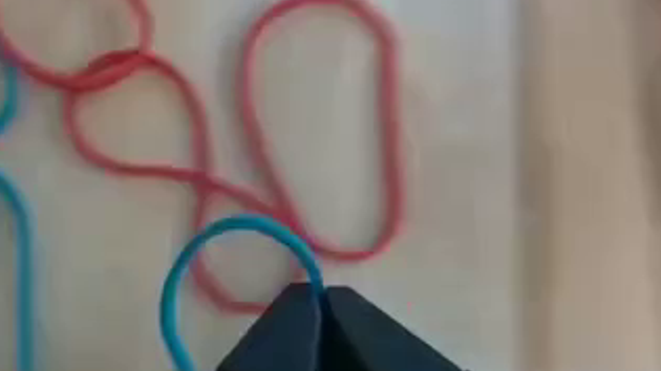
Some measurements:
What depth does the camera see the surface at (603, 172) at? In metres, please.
Approx. 0.190 m
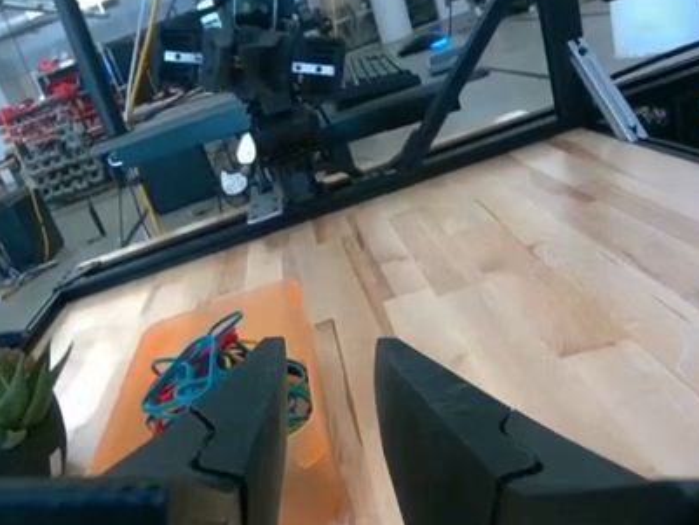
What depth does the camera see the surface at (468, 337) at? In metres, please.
Approx. 0.318 m
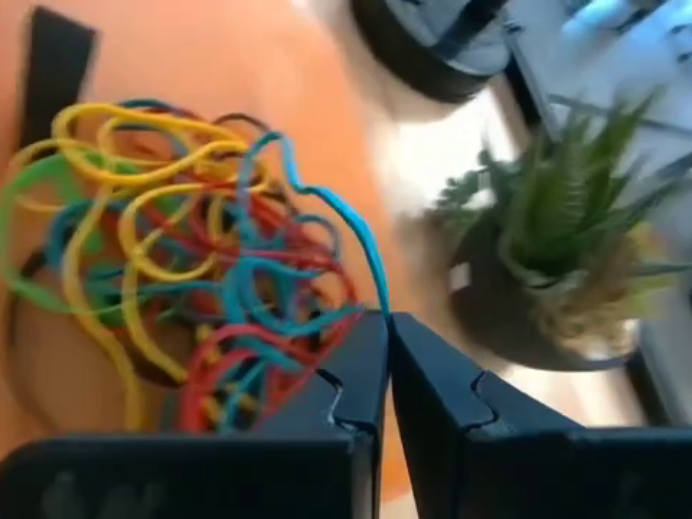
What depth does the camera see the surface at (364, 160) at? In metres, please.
Approx. 0.272 m
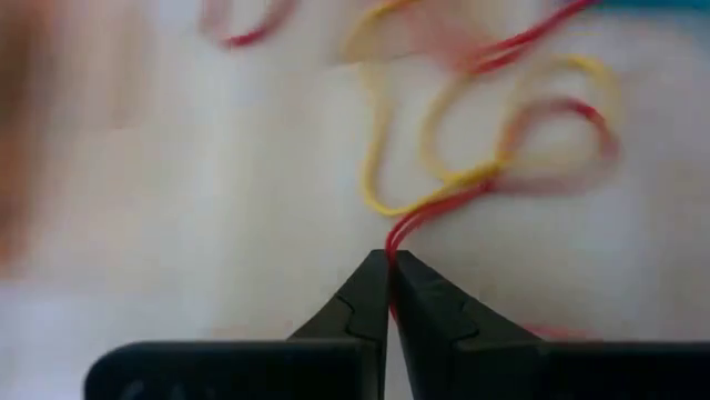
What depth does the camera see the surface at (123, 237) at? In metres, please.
Approx. 0.138 m
